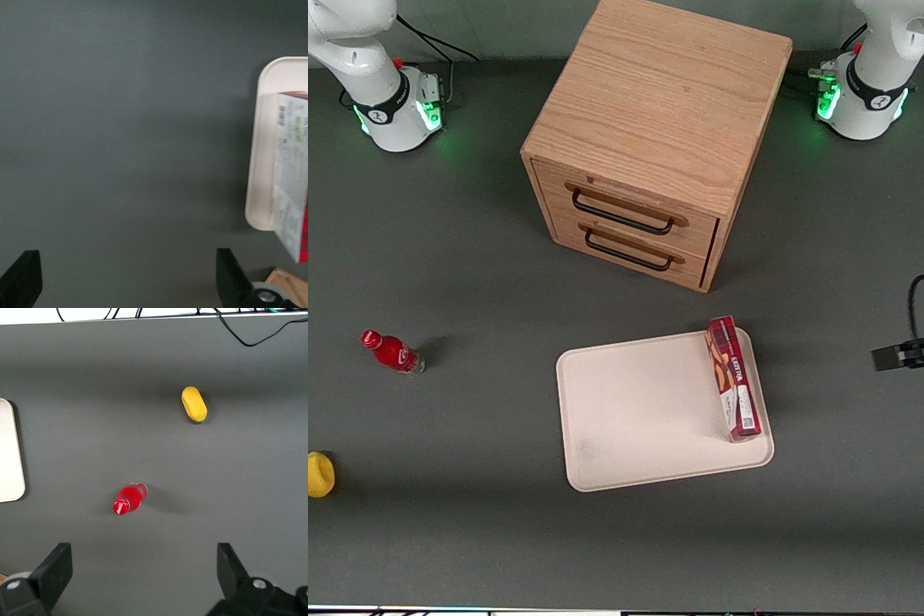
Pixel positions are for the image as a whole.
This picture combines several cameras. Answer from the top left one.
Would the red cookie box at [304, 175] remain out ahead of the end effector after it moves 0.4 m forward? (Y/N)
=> N
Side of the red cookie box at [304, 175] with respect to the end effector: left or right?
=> right
